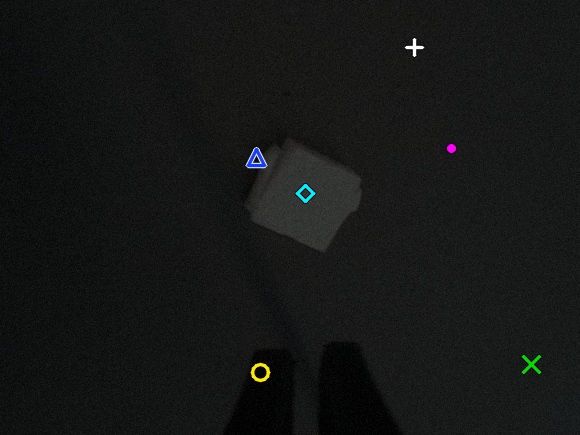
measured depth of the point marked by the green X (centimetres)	26
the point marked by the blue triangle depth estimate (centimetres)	20
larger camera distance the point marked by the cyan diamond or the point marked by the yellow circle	point marked by the cyan diamond
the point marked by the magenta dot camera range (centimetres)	21
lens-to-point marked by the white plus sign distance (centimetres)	19
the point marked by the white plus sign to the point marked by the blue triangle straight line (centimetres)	5
